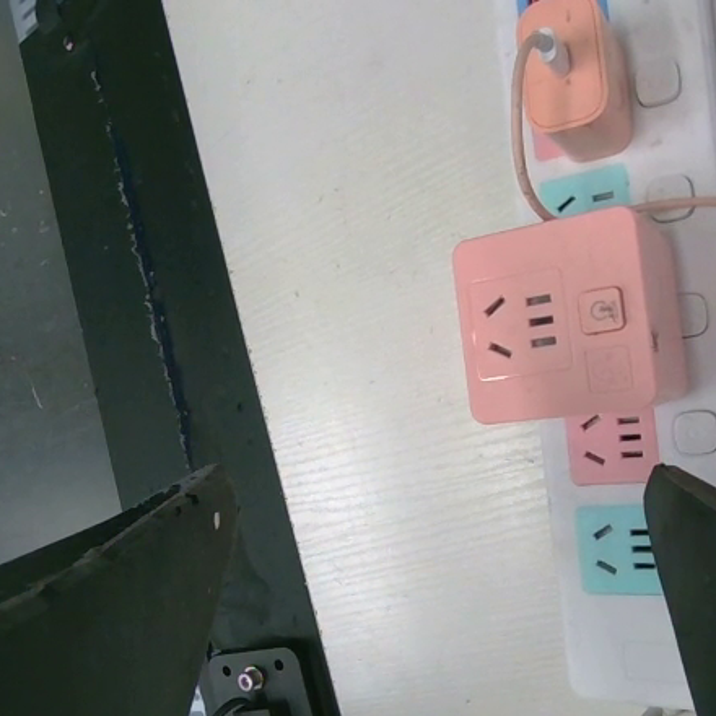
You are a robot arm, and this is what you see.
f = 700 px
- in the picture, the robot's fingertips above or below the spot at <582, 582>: Above
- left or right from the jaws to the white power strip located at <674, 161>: Right
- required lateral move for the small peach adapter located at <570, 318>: Right
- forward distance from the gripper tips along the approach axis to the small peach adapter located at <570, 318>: 6.7 cm
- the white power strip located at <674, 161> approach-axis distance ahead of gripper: 13.6 cm
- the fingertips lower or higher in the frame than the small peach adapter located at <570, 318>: Lower
